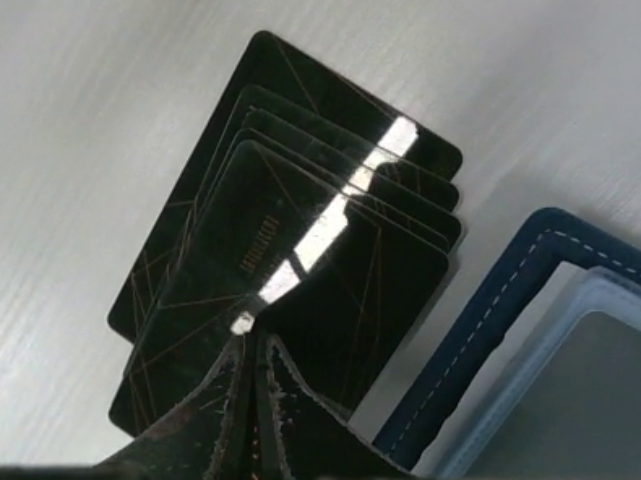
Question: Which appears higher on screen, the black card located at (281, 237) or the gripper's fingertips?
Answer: the black card located at (281, 237)

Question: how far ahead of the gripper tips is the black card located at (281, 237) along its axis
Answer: 0.020 m

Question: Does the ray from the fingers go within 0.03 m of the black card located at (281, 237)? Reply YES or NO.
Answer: YES

